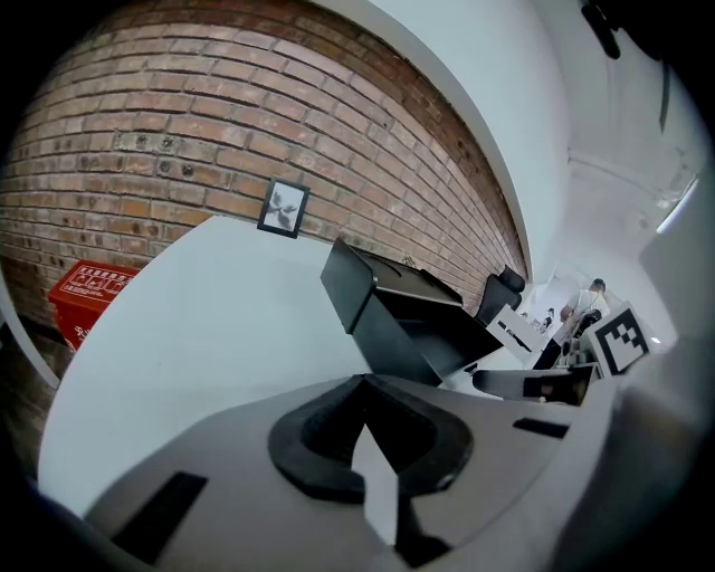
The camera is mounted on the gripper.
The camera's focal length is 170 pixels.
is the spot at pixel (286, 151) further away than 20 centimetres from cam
yep
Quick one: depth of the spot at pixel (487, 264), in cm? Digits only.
116.5
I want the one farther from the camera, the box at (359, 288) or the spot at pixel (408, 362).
box at (359, 288)
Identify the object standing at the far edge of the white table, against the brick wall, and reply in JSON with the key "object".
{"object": "small black-framed picture"}
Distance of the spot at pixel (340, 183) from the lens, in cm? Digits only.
46.3
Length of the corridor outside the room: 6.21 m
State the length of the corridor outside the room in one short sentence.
The corridor outside the room is 6.21 m long.
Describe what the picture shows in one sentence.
A fisheye view from a gripper shows a white table beside a brick wall, with a framed picture, an open black container, a red bin to the left and people in the background on the right.
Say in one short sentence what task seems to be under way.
A gripper seems to be working at a white table near an open black container, though the exact task isn't clear.
